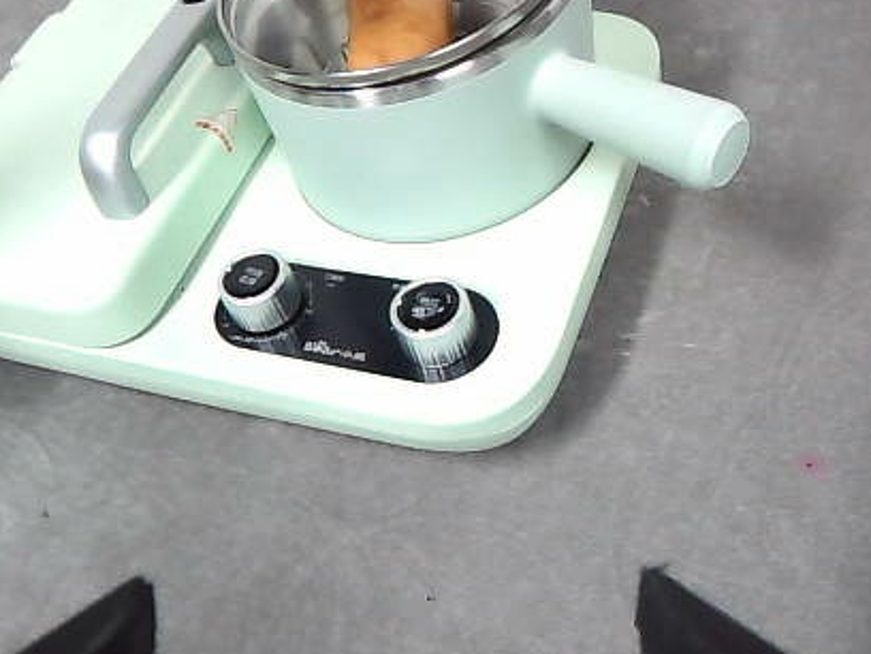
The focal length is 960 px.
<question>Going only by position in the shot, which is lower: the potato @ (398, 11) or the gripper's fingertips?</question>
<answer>the gripper's fingertips</answer>
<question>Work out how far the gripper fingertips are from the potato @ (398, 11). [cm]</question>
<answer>33.2 cm</answer>
